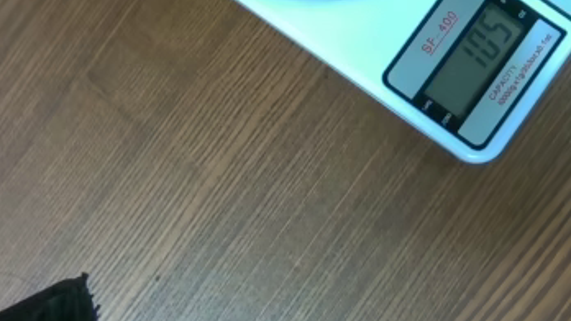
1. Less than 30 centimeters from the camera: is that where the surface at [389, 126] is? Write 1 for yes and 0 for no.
1
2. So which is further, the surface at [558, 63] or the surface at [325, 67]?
The surface at [325, 67].
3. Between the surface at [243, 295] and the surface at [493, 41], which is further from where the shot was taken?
The surface at [243, 295].
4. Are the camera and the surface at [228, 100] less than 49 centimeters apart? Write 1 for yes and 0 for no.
1
